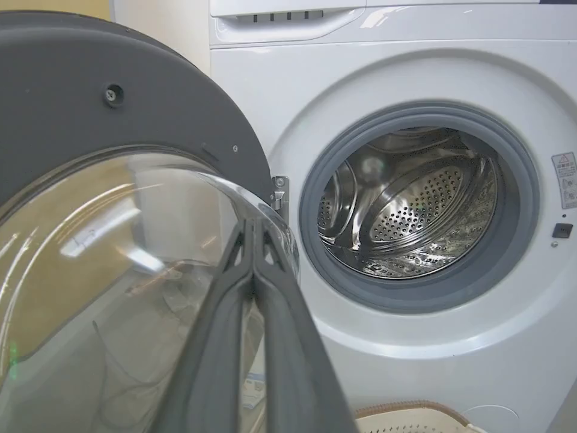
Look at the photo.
Relative to the camera, is point (452, 395) nearer than point (285, 103)? True or false? -> false
how far away is point (310, 63) from point (47, 79)
Tell me briefly. -> Somewhere around 303 mm.
Could you tell me how far apart point (285, 103) and point (437, 18) really are? Tell me briefly. -> It comes to 200 mm.
What's the depth to point (520, 332)? Tell me briefly. -> About 488 mm.
Point (47, 79) — depth? Tell me briefly. -> Point (47, 79) sits about 151 mm away.
Tell me the distance between the camera and point (416, 70). Tell me briefly. -> Its depth is about 374 mm.
